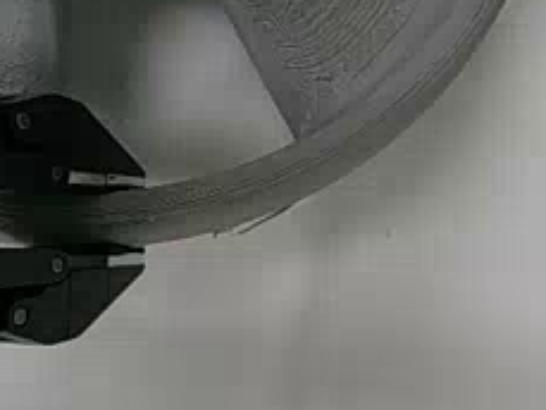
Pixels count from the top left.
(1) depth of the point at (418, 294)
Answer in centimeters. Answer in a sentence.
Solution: From the lens, the point at (418, 294) is about 22.3 centimeters away.
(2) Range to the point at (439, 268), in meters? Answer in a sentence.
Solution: Measured from the camera, the point at (439, 268) is 0.224 meters away.
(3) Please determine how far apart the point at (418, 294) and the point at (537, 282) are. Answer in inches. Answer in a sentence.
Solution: As the crow flies, the point at (418, 294) to the point at (537, 282) is 2.4 inches.
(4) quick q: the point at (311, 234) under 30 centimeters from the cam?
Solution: Yes.
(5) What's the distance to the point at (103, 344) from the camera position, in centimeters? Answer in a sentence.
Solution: Looking through the camera, the point at (103, 344) is about 21.3 centimeters away.
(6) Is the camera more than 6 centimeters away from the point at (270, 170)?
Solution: Yes.
